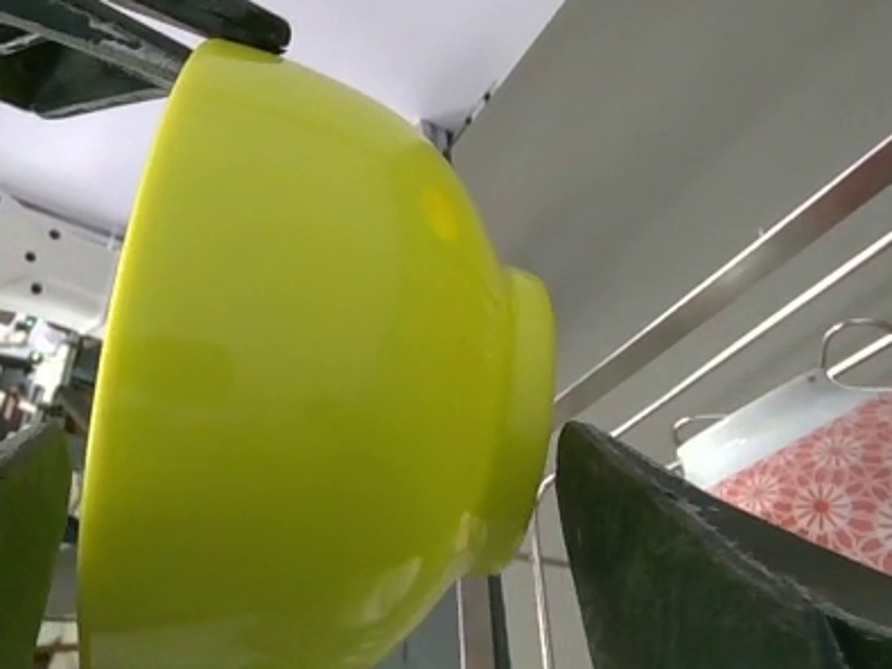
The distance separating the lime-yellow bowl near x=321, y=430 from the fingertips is 1.6 inches.
